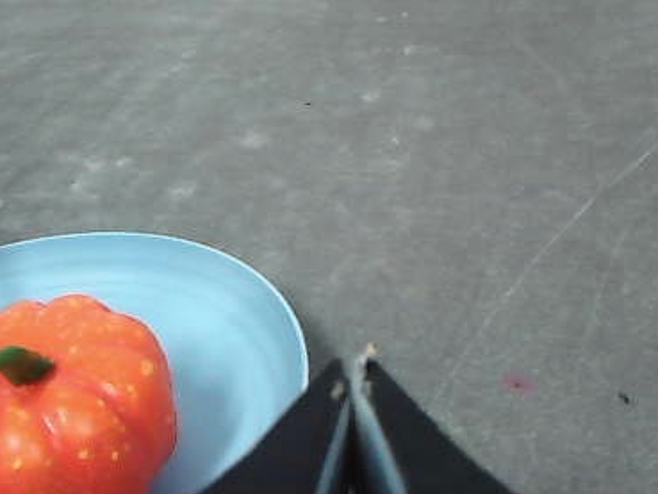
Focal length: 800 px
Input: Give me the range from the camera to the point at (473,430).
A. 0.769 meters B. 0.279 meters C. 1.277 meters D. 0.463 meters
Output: B.
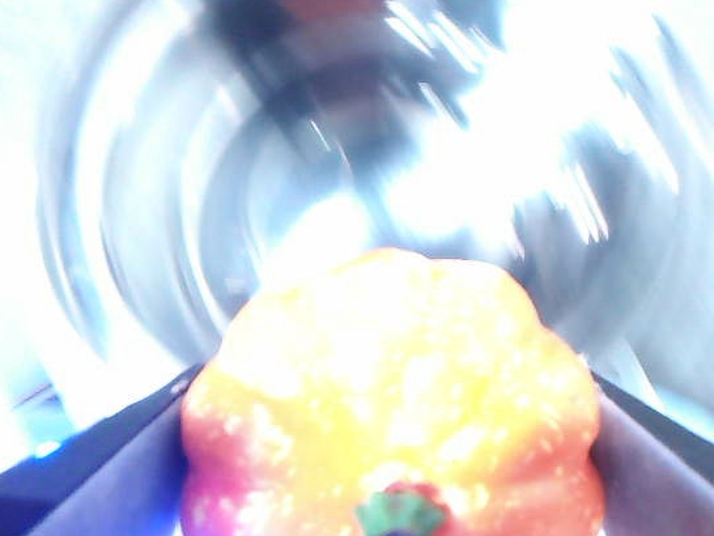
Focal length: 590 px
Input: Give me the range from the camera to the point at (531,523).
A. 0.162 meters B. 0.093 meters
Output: B.
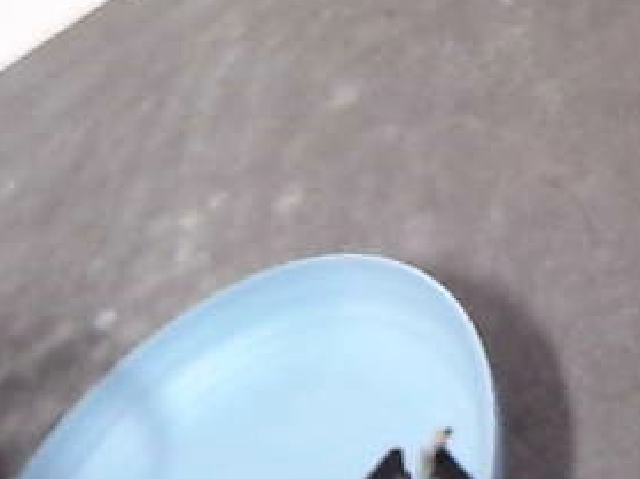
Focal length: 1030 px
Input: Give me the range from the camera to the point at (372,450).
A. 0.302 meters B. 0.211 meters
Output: A.
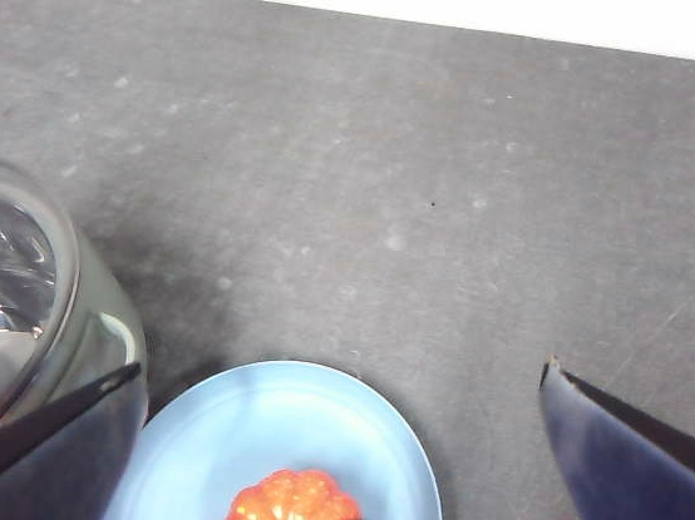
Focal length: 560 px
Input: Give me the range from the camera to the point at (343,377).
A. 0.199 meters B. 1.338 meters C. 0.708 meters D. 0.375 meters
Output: D.
